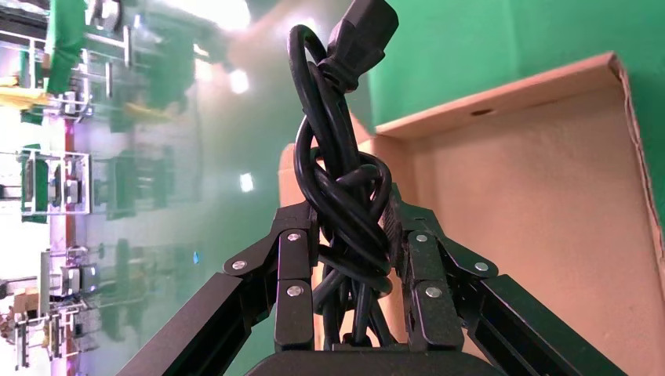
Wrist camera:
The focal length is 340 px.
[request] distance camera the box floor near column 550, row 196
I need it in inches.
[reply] About 10.7 inches.
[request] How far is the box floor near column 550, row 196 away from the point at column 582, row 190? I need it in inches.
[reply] About 0.9 inches.
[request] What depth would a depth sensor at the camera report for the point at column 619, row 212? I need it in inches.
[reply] About 9.5 inches.
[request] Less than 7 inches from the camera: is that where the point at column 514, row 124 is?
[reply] No.
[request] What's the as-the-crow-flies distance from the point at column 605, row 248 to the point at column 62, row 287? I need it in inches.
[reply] About 198.8 inches.
